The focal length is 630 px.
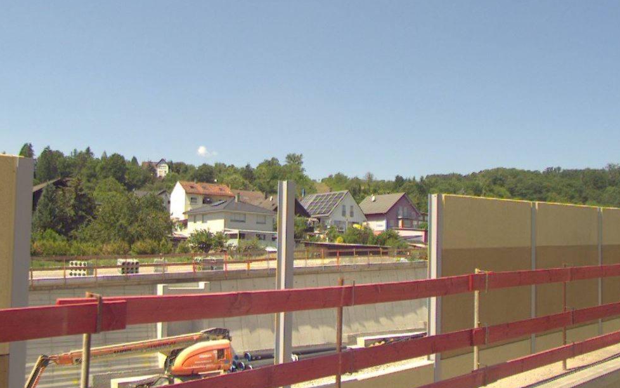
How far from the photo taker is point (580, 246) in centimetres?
2104

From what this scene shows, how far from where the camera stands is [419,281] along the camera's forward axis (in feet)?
17.3

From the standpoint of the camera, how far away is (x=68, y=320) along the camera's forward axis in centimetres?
2978

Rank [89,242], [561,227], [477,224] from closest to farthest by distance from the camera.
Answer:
[477,224] < [561,227] < [89,242]

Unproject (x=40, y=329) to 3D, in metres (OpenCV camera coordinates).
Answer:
(-12.97, 6.25, 28.60)

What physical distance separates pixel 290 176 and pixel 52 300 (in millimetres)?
22381

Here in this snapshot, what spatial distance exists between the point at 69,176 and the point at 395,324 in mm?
46352

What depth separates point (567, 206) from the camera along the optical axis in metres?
20.4

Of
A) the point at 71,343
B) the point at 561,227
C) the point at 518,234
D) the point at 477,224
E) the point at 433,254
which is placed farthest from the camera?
the point at 71,343

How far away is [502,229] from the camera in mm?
17318

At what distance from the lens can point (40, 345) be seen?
93.2 ft

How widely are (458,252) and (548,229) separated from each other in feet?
16.6

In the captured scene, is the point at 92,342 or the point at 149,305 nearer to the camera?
the point at 92,342

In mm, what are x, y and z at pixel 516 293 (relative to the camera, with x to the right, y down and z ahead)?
(5490, 2595, 17789)

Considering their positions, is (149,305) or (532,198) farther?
(149,305)

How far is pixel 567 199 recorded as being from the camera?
20.5 meters

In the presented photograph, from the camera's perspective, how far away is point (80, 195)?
75.9 metres

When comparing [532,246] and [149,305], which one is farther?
[149,305]

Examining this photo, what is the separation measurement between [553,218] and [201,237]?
6136 centimetres

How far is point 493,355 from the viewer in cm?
1664

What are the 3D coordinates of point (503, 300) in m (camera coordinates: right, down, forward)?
(4.98, 2.72, 17.24)

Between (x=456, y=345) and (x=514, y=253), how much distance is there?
143 inches

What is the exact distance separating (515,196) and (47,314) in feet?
72.4
